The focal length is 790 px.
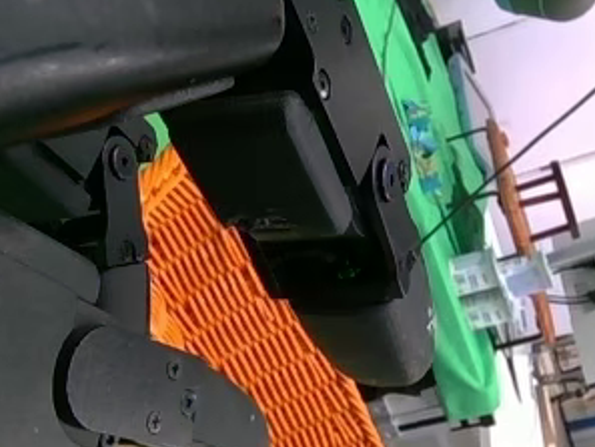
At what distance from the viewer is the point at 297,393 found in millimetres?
503

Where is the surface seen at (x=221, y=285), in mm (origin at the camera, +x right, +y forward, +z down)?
(-46, 473, 38)

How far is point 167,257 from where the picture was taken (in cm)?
46.3

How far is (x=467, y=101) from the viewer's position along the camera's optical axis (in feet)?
5.328

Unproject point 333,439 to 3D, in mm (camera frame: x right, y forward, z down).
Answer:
(24, 516, 144)

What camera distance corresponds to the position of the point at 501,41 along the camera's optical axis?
1870 millimetres

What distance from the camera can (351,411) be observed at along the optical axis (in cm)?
51.6

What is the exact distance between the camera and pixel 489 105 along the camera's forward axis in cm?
194.8

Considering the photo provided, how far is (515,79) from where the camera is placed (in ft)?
6.280

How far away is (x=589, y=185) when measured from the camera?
204.5 cm

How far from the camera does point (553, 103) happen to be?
1937 mm

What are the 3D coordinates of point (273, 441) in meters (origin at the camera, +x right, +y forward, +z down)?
(-0.016, 0.509, 0.143)
